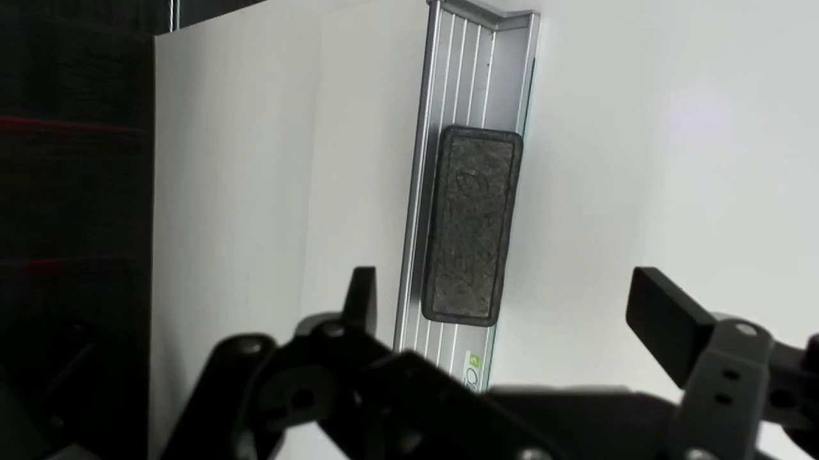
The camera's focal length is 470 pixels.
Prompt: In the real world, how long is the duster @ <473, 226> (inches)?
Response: I'd say 5.2 inches.

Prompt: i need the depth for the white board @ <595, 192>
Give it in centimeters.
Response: Approximately 31.4 centimeters.

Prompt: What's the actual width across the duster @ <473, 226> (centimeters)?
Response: Somewhere near 5.5 centimeters.

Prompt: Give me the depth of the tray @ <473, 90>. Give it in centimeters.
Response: It's roughly 33.5 centimeters from the lens.

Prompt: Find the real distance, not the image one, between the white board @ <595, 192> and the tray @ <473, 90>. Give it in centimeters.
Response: Looks like 11.1 centimeters.

